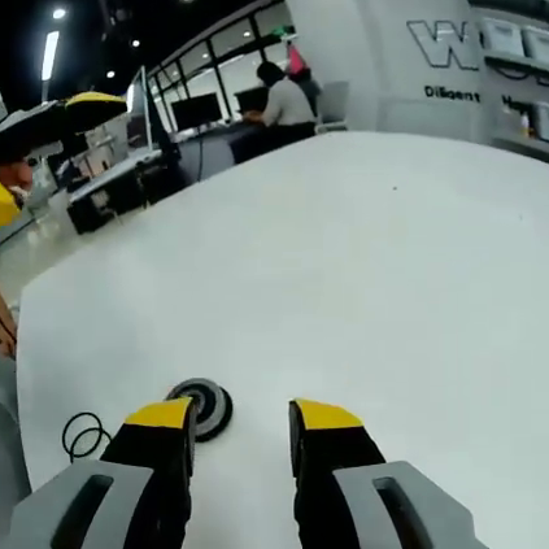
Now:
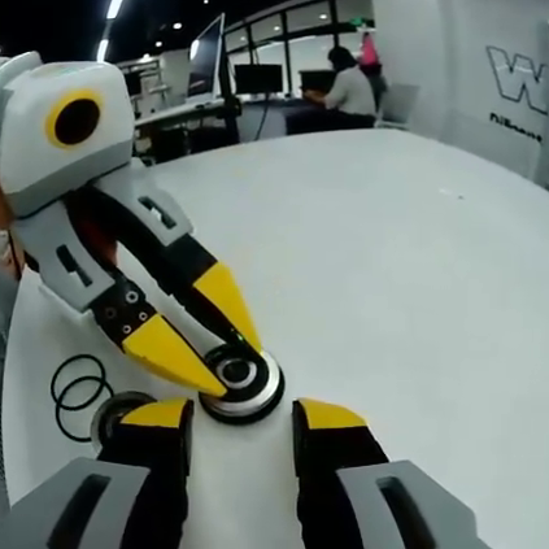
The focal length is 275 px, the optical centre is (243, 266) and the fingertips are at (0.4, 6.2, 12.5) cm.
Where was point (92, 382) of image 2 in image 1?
[93, 432]
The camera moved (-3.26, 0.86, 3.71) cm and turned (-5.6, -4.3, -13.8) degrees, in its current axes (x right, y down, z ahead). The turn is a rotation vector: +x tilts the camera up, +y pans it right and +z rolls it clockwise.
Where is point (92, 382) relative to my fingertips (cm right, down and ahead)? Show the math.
Same point in image 1: (93, 432)
Lens distortion: too large to triangulate
Estimated depth: about 14.2 cm
Right of the camera: about -9.4 cm
Down from the camera: about 7.2 cm
Offset = (right, down, depth) - fingertips = (-9.4, 7.2, 14.2) - (0.4, 6.2, 12.5) = (-9.8, 1.0, 1.7) cm
Would closing now pinch that exact spot? no
